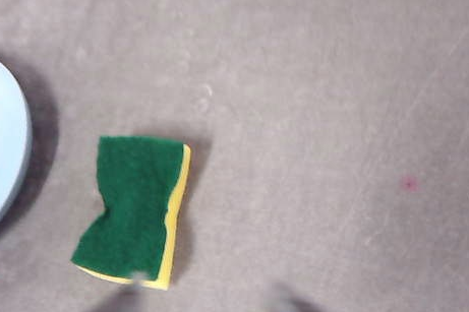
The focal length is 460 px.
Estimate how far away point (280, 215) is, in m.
0.317
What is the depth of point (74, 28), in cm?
41.5
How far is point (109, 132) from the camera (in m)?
0.375
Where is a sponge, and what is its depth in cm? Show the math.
Pixel: (142, 171)
Edges: (118, 281), (143, 137)
Apparent size = √((143 - 118)² + (281 - 137)²) = 146 px
Physical size ≈ 10.1 cm
Depth = focal length · physical size / apparent size = 460 · 10.1 / 146 = 31.8 cm
